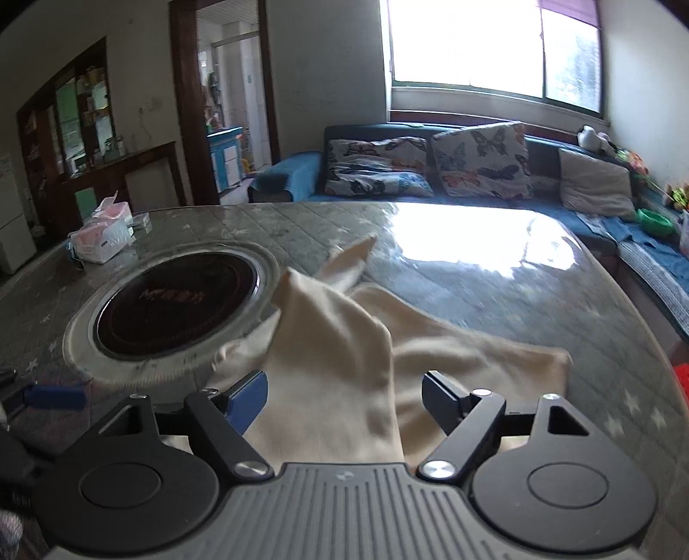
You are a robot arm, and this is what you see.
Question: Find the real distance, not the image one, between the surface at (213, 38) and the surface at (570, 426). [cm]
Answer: 470.5 cm

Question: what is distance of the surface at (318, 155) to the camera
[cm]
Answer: 181.0 cm

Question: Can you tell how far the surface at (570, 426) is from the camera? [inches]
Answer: 2.6 in

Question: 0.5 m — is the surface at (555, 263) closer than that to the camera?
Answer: yes

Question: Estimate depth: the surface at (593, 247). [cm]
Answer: 122.3 cm

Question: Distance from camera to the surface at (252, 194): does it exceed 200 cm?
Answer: no

